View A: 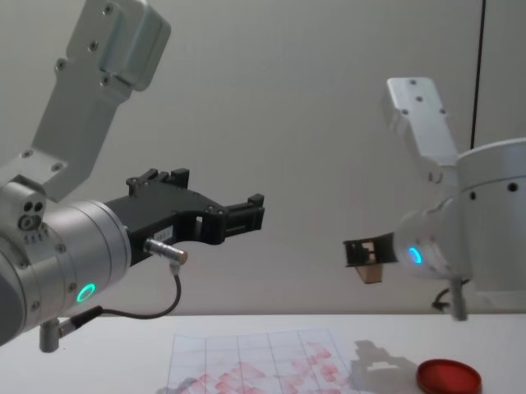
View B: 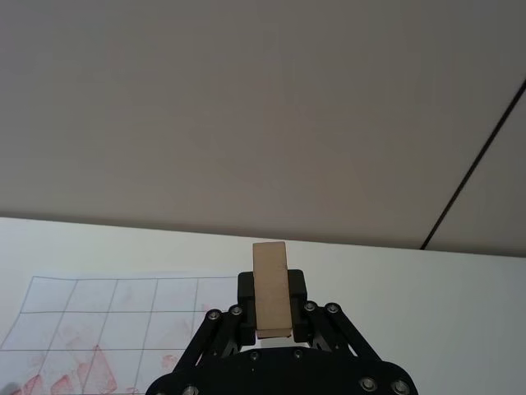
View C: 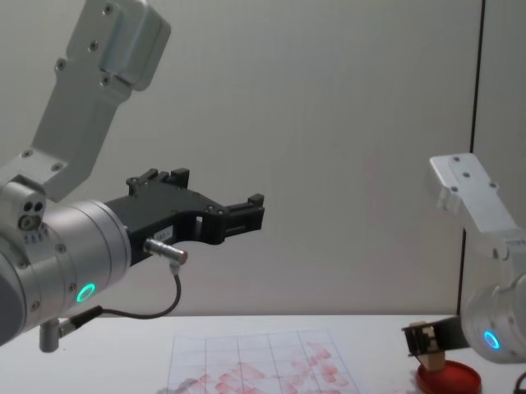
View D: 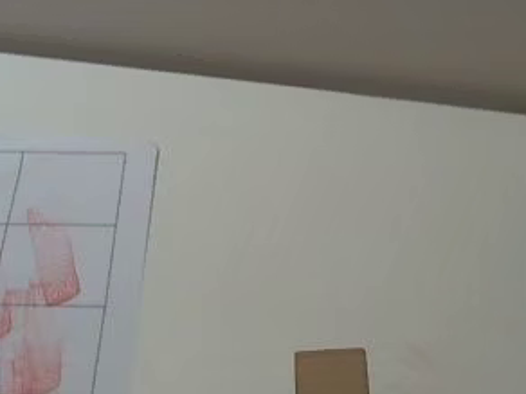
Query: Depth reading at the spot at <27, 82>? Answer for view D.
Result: 11.8 inches.
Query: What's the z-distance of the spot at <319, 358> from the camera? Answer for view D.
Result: 6.7 inches.
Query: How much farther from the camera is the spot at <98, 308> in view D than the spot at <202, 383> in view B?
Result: 5.6 inches.
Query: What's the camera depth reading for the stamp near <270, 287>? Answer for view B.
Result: 6.4 inches.
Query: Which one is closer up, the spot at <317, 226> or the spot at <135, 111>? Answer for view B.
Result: The spot at <135, 111>.
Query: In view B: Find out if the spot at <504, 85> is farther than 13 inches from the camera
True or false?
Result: False.
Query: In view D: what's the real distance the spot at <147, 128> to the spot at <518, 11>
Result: 5.8 inches.
